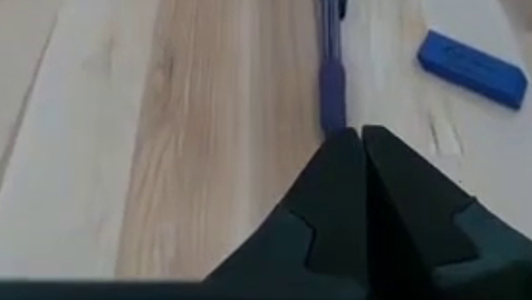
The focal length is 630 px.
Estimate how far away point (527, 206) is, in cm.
24.2
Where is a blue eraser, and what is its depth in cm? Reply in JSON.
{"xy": [473, 70], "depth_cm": 28.5}
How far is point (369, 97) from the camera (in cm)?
27.4
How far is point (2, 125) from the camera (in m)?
0.24
